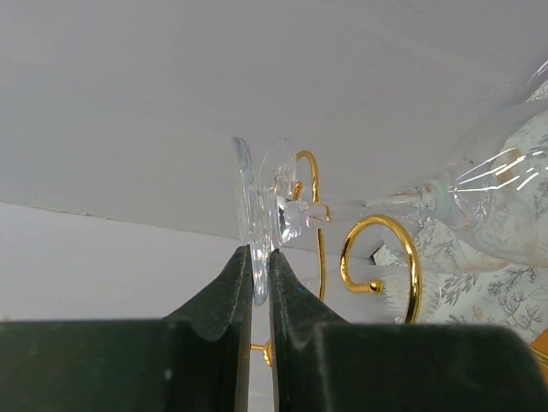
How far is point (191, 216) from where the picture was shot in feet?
1.888

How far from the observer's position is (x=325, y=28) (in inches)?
15.56

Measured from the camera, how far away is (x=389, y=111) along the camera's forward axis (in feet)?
1.563

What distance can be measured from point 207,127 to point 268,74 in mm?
103

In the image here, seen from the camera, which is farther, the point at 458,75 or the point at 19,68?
the point at 458,75

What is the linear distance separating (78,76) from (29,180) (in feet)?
0.622

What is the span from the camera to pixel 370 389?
30 millimetres

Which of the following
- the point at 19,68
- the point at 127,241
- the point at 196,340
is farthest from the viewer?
the point at 127,241

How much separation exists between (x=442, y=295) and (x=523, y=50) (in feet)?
1.096

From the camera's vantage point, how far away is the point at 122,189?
1.713 ft

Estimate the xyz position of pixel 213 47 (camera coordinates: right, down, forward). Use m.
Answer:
(-0.067, -0.174, 0.395)

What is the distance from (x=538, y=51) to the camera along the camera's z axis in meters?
0.438

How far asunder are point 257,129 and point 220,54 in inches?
4.24

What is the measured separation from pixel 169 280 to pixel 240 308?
1.549 feet

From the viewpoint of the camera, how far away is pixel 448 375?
0.031 meters

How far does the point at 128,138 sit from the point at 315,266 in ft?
1.269

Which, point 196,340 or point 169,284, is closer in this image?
point 196,340

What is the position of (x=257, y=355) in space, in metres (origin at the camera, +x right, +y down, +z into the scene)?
(-0.024, 0.212, 0.505)

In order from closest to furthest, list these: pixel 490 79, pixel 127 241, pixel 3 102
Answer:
pixel 3 102
pixel 490 79
pixel 127 241

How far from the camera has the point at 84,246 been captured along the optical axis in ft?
1.695

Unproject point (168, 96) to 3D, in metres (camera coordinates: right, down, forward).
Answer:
(-0.127, -0.131, 0.430)

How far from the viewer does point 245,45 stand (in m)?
0.397

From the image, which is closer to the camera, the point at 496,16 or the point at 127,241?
the point at 496,16
